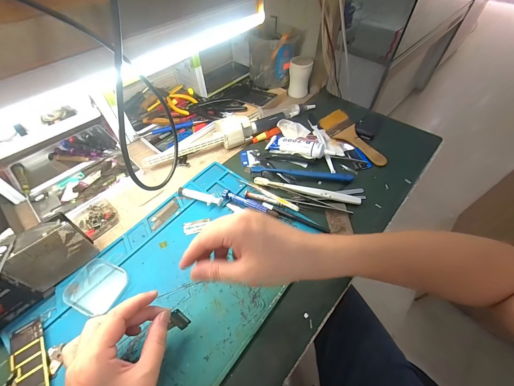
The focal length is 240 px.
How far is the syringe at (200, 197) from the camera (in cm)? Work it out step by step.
Edges: (178, 192), (222, 202)
True size across the line of sight ≈ 7.9 cm
Apparent size = √((222 - 178)² + (202 - 192)²) = 45 px
Depth = focal length · true size / apparent size = 240 · 7.9 / 45 = 42.1 cm
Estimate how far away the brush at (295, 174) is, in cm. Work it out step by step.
Edges: (249, 169), (354, 179)
True size across the line of sight ≈ 19.5 cm
Apparent size = √((354 - 249)² + (179 - 169)²) = 105 px
Depth = focal length · true size / apparent size = 240 · 19.5 / 105 = 44.6 cm
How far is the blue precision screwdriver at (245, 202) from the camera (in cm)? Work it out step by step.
Edges: (222, 193), (267, 211)
True size across the line of sight ≈ 8.3 cm
Apparent size = √((267 - 222)² + (211 - 193)²) = 48 px
Depth = focal length · true size / apparent size = 240 · 8.3 / 48 = 41.5 cm
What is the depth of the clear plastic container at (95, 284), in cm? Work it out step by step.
Edges: (112, 263), (77, 311)
True size across the line of sight ≈ 8.0 cm
Apparent size = √((112 - 77)² + (311 - 263)²) = 59 px
Depth = focal length · true size / apparent size = 240 · 8.0 / 59 = 32.5 cm
